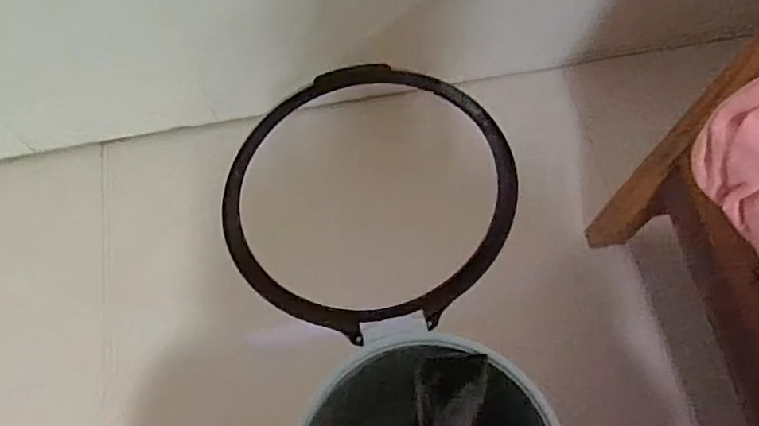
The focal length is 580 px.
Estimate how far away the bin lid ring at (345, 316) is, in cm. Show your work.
Edges: (221, 204), (516, 204)
Real size ≈ 26.4 cm
Size in the image = 516 − 221 = 295 px
Distance = focal length × real size ÷ size in the image = 580 × 26.4 ÷ 295 = 51.9 cm
